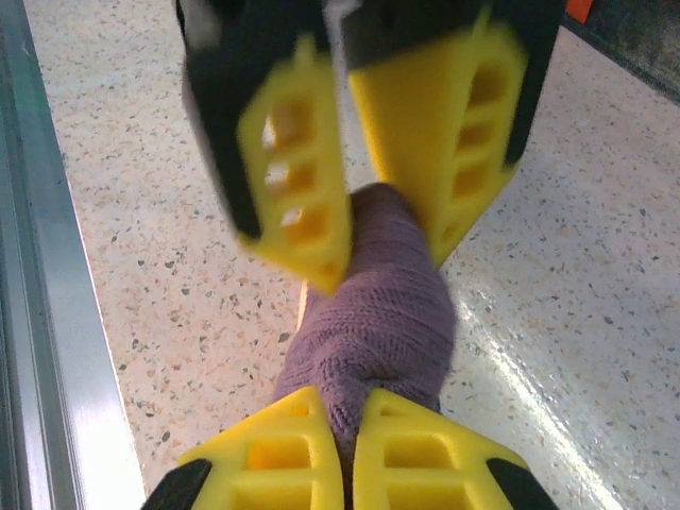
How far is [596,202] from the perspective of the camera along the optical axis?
8.50 inches

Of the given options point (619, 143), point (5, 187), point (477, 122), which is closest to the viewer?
point (477, 122)

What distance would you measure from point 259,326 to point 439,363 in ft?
0.307

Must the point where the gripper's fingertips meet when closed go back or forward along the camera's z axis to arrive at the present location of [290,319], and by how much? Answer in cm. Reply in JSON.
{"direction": "forward", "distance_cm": 7.9}

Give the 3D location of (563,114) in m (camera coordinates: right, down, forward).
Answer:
(0.139, -0.091, 0.258)

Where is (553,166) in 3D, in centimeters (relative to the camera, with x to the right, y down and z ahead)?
(11.8, -5.2, 23.1)

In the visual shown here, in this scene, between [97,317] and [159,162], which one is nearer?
[97,317]

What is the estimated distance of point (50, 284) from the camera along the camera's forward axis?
0.196 meters

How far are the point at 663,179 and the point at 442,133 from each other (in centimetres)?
20.8

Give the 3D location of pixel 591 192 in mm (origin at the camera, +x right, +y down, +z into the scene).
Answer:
(133, -35, 220)

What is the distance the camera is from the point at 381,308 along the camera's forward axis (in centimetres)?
9.2

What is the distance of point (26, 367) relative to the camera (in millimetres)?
173

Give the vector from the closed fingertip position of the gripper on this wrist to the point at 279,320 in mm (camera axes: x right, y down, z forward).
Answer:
(-27, -9, 78)

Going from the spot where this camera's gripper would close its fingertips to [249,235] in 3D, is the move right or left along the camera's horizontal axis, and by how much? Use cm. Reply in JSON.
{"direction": "left", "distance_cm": 2.0}

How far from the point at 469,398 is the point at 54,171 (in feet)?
0.788

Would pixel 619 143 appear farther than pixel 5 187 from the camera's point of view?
Yes

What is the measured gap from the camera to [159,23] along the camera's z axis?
302 millimetres

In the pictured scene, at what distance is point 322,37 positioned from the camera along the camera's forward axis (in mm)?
70

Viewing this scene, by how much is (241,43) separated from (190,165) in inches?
6.66

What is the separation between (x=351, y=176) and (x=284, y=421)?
16.1 cm

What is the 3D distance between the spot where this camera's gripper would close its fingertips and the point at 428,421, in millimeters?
24

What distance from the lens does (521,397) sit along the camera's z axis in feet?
0.514

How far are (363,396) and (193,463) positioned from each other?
0.033 m

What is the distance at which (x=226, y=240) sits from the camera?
0.634 ft

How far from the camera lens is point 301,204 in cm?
8.7

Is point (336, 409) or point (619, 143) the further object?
point (619, 143)

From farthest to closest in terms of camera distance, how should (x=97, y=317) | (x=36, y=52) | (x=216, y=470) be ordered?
1. (x=36, y=52)
2. (x=97, y=317)
3. (x=216, y=470)
